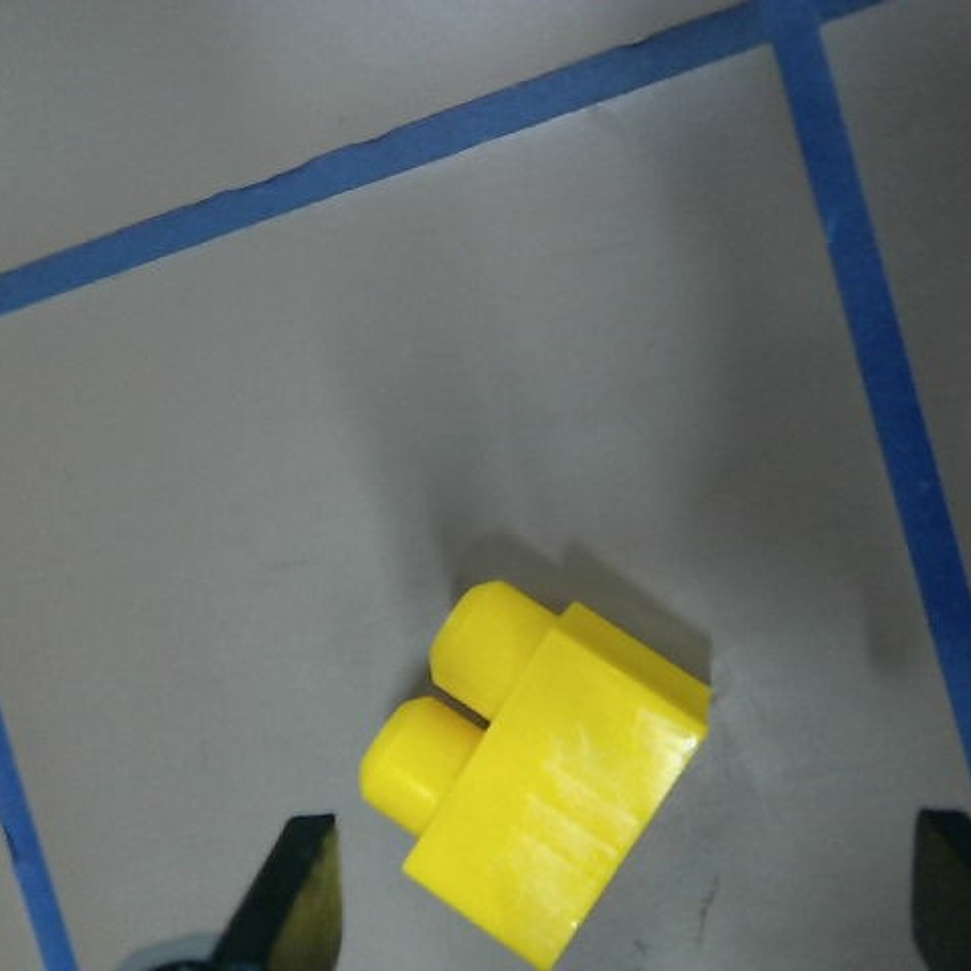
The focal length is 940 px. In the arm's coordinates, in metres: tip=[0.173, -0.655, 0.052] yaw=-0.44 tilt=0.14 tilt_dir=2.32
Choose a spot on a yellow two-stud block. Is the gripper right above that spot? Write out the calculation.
Yellow two-stud block: pixel (526, 808)
Going straight down, the gripper lands at: (636, 783)
Error right in the image ≈ -0.022 m
Error up in the image ≈ -0.006 m
Image right, in the arm's axes = (cos(yaw), sin(yaw)) = (cos(-0.44), sin(-0.44)) = (0.905, -0.426)
Image up, in the arm's axes = (-sin(yaw), cos(yaw)) = (0.426, 0.905)
Move = error right × image right + error up × image up = -0.022 × (0.905, -0.426) + (-0.006) × (0.426, 0.905) = (-0.022, 0.004) m
New position = tip + move = (0.173, -0.655) + (-0.022, 0.004) = (0.151, -0.651) m
Distance to move = √((-0.022)² + 0.004²) = 0.022 m
Lined up (within 0.02 m)? 0.022 ≥ 0.02, so no
